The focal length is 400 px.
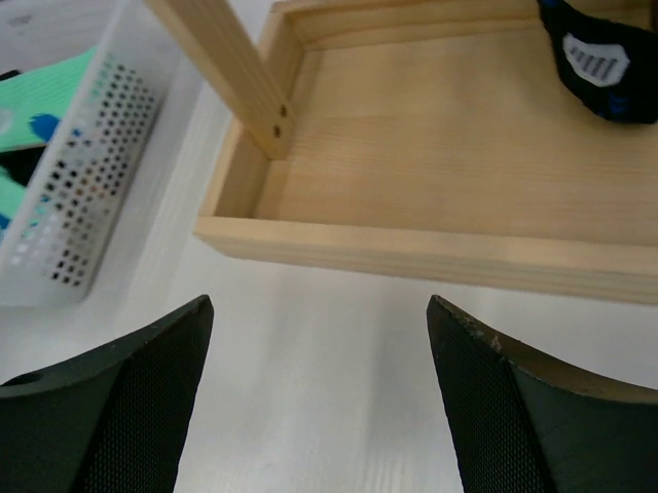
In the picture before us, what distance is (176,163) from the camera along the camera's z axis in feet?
1.35

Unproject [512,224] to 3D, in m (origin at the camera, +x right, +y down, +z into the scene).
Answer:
(0.123, -0.017, 0.270)

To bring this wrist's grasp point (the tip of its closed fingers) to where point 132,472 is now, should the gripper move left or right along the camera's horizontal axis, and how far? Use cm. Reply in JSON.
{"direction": "left", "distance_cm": 4.0}

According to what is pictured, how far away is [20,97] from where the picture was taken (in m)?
0.37

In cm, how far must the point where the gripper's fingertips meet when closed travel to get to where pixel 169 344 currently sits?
5.7

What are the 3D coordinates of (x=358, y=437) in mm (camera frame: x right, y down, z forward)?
(19, 119, 256)

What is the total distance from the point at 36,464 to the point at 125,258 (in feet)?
1.17

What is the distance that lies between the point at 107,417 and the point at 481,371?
85mm

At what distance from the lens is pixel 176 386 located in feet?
0.37

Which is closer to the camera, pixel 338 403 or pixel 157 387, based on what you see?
pixel 157 387

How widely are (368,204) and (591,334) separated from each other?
16.9 centimetres

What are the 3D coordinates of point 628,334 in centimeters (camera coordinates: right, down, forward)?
(17.2, 4.8, 22.8)

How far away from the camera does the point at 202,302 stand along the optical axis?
0.455ft

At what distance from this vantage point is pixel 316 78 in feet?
1.25

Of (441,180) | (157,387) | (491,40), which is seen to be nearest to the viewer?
(157,387)

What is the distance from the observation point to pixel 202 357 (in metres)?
0.14

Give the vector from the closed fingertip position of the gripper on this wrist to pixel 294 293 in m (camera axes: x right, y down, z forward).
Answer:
(-0.023, 0.013, 0.160)

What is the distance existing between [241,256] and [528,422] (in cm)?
27.8

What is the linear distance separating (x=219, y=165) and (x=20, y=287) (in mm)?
179

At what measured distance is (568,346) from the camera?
236 millimetres

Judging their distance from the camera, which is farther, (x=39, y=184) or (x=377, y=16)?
(x=377, y=16)

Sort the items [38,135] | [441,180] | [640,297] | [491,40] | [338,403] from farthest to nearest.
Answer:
1. [38,135]
2. [491,40]
3. [441,180]
4. [338,403]
5. [640,297]

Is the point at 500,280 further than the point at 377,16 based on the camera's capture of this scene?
No

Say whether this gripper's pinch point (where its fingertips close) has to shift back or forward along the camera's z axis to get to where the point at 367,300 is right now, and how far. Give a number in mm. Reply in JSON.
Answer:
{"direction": "forward", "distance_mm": 139}

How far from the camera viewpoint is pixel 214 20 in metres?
0.26

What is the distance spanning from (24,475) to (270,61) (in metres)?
0.35

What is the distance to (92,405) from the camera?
7.4cm
